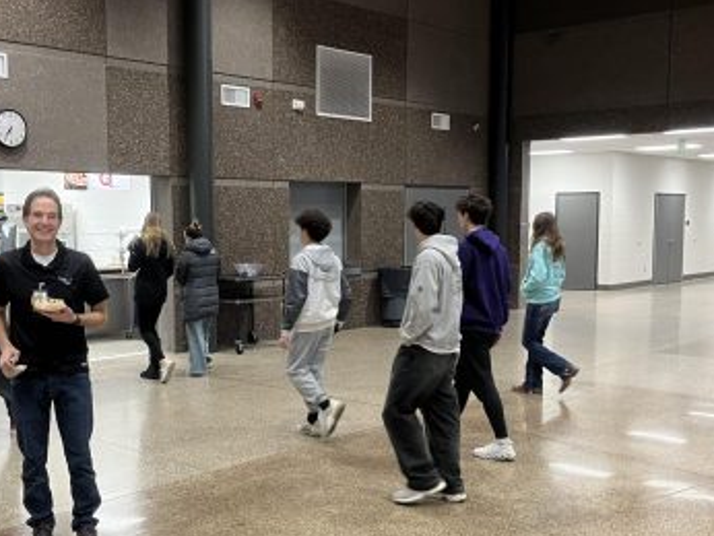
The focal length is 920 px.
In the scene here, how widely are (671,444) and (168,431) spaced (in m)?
3.28

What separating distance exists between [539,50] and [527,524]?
1099 cm

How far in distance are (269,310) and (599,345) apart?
3792mm

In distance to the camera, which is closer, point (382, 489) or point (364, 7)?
point (382, 489)

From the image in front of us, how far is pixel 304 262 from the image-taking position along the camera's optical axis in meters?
5.81

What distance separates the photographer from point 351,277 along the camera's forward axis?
11847 millimetres

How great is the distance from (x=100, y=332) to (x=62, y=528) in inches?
291

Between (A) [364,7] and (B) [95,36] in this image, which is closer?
(B) [95,36]

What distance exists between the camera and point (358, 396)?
7516 millimetres

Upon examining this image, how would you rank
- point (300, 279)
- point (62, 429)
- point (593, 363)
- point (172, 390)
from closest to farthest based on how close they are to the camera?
point (62, 429) < point (300, 279) < point (172, 390) < point (593, 363)

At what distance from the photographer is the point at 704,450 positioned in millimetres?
5857

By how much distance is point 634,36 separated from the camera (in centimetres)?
1339

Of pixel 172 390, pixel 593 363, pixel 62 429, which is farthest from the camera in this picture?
pixel 593 363

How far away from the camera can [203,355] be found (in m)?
8.45

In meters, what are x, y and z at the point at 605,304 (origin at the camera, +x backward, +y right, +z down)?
(-15.94, 4.15, 0.63)

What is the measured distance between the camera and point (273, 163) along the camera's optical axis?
10.8 meters

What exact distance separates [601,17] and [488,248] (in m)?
9.43

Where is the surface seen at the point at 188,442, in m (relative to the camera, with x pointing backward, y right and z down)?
(-5.84, -1.10, 1.14)

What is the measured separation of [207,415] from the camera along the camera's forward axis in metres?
6.67

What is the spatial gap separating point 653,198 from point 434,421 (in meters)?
17.3

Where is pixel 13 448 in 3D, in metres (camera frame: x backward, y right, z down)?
(-5.61, -2.19, 1.15)

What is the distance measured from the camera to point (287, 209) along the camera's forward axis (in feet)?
36.6

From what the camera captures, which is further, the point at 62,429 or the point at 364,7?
the point at 364,7
